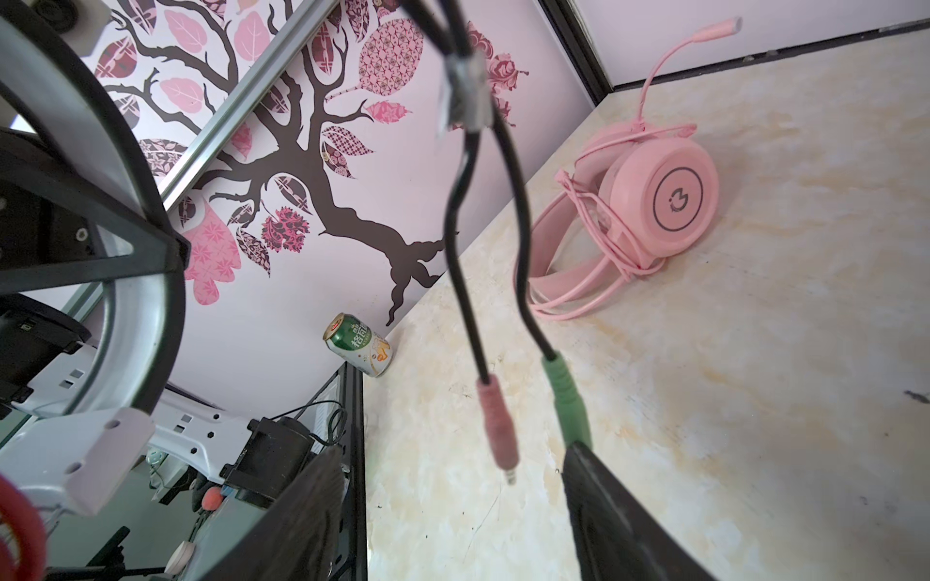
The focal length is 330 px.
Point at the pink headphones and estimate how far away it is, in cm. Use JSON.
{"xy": [644, 178], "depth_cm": 27.3}
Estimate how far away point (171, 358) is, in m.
0.154
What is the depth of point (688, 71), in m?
0.516
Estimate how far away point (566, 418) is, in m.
0.105
